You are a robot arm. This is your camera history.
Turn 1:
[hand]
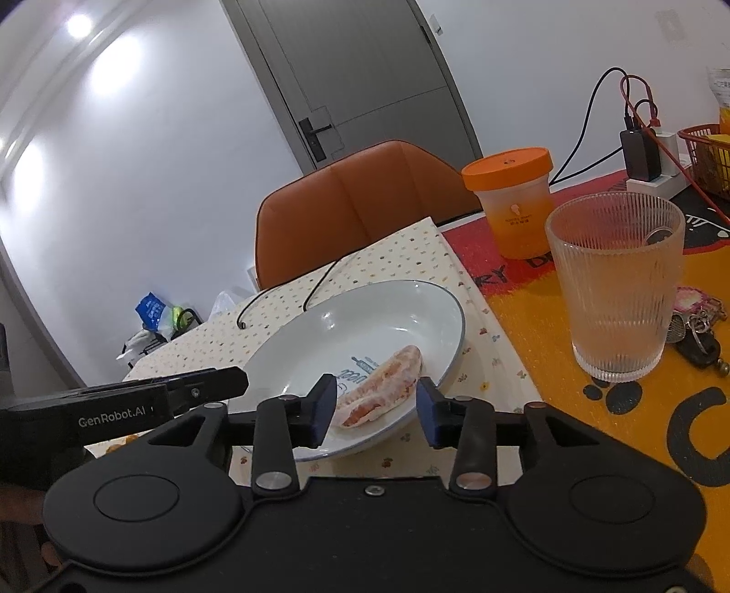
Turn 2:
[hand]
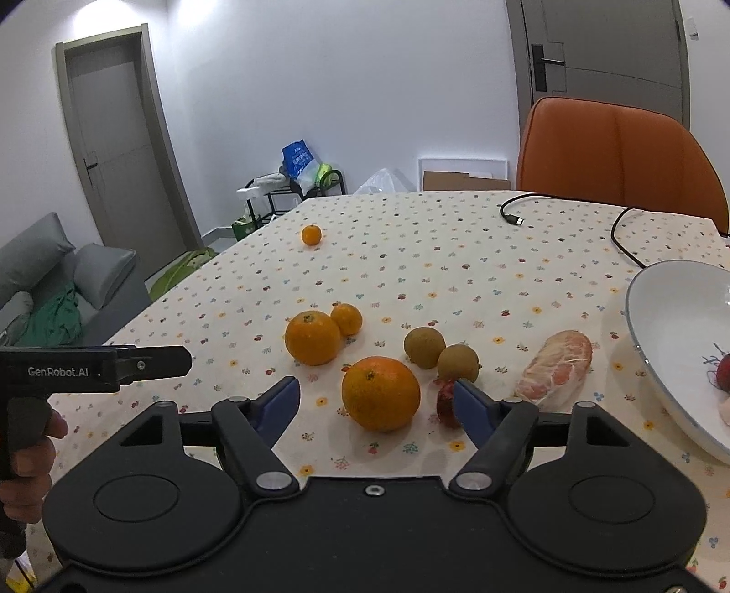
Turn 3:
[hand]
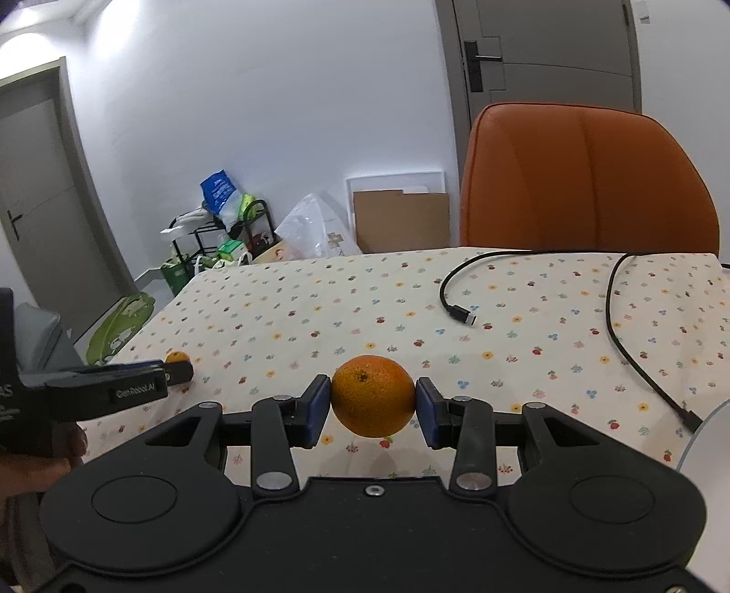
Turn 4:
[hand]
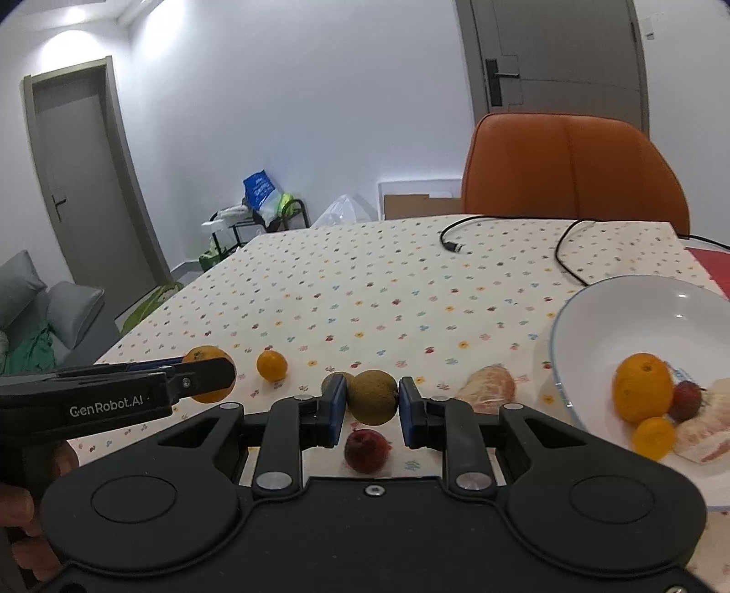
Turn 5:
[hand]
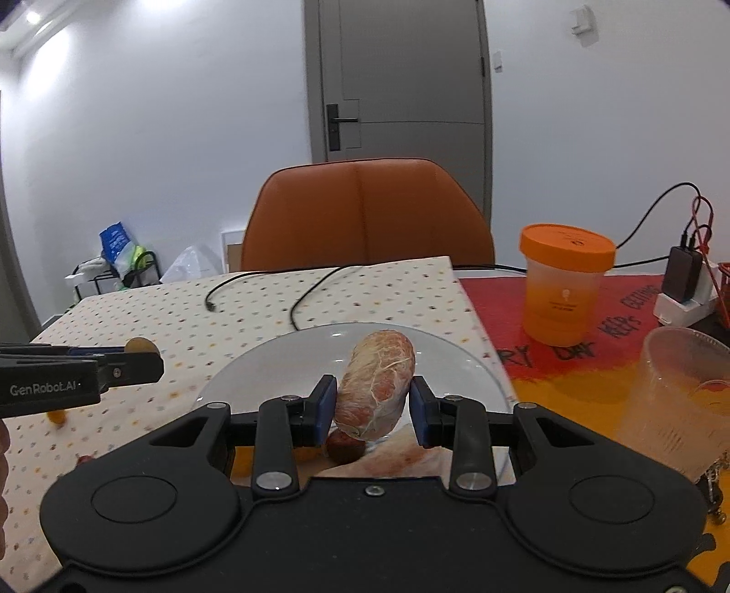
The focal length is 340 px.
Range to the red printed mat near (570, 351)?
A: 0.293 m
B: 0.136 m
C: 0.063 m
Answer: A
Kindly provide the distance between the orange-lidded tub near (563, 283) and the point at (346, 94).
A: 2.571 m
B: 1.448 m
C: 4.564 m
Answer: B
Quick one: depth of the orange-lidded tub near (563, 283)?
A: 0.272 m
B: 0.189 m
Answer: A
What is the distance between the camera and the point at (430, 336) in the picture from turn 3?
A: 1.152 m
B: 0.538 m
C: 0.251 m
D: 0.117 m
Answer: C
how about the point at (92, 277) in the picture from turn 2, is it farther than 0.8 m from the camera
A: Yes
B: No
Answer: A
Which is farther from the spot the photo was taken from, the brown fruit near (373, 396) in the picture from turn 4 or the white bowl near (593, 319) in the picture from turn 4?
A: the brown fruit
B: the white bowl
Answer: B
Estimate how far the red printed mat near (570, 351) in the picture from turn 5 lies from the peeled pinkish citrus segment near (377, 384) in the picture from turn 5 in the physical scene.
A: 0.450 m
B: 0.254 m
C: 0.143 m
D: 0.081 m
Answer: B
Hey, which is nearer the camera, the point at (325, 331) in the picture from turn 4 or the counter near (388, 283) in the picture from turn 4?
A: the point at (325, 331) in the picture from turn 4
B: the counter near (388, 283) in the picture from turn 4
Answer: A
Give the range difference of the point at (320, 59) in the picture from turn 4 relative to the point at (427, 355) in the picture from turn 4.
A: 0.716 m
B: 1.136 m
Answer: B
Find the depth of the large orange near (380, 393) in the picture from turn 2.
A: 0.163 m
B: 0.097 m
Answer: A
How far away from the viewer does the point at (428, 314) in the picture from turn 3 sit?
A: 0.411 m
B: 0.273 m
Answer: B
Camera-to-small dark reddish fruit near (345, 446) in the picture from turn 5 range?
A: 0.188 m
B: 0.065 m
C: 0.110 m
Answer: A
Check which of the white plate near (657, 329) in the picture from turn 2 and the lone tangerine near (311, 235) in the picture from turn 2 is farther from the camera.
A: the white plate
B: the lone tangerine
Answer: B
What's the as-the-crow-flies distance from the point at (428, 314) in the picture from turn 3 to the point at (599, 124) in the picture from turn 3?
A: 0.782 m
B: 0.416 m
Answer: B
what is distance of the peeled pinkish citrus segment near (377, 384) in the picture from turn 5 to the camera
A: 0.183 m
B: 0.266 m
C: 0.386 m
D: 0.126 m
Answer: D
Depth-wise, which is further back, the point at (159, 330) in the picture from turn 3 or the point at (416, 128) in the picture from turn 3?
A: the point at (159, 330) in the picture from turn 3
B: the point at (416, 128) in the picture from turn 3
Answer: B
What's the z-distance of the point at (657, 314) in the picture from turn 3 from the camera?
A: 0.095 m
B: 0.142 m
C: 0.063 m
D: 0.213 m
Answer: D
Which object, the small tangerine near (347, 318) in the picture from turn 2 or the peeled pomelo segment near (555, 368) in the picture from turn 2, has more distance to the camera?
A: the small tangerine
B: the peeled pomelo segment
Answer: A
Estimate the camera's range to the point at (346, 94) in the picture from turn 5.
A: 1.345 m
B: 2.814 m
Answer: A
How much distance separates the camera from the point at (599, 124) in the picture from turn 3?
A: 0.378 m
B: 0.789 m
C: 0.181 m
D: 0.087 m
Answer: A
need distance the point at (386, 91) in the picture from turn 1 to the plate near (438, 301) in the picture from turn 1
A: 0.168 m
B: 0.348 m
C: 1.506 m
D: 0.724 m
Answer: C
